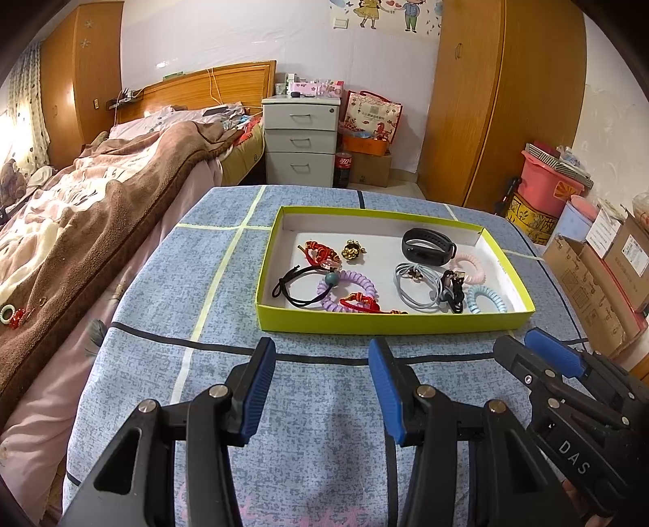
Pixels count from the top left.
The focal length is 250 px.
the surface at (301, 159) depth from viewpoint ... 49 inches
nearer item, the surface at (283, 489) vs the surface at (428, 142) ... the surface at (283, 489)
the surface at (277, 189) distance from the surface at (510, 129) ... 40 inches
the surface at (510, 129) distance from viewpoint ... 26 inches
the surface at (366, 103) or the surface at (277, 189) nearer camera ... the surface at (277, 189)
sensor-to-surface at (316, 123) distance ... 43 inches
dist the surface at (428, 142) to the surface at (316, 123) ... 31 inches
